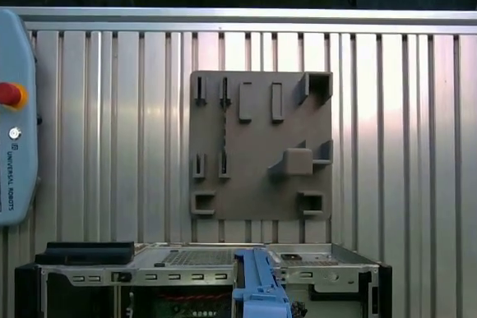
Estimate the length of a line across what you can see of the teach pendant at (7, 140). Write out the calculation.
Real span: about 29.0 cm
Edges: (7, 10), (7, 225)
Span in pixels = 225 - 10 = 215 px
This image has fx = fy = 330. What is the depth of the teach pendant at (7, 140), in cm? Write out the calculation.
Distance from the camera = focal length * real span / span in pixels = 330 * 29.0 / 215 = 44.5 cm
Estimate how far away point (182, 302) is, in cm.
46.0
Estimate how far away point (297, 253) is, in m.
0.46
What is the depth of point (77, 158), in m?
0.47
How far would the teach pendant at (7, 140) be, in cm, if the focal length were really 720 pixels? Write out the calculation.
Distance from the camera = focal length * real span / span in pixels = 720 * 29.0 / 215 = 97.1 cm
